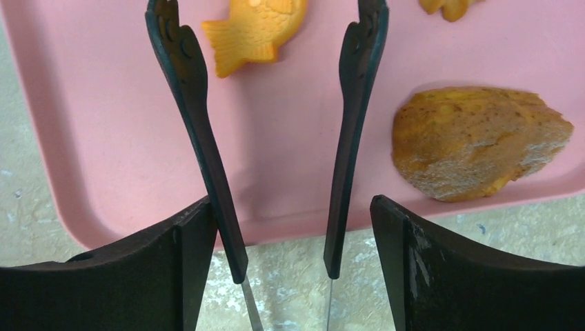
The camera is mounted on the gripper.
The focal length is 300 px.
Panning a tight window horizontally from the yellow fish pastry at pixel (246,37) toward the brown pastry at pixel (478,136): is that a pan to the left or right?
right
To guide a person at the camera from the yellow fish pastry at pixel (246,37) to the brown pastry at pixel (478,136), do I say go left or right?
right
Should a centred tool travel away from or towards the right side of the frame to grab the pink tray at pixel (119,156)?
away from
